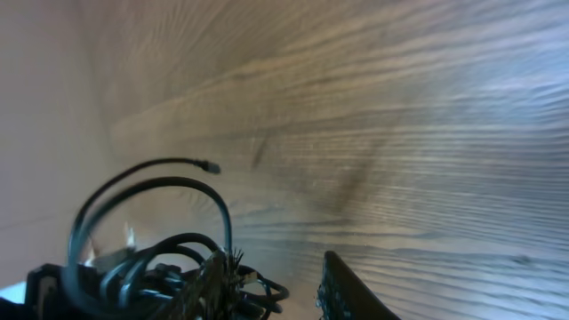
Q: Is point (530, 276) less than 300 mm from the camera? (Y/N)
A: Y
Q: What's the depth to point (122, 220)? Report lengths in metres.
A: 0.872 m
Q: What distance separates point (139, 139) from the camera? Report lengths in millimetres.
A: 649 mm
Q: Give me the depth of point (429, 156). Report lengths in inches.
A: 7.7 in
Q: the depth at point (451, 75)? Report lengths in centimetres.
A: 17.7 cm
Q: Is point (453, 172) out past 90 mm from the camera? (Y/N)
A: Y
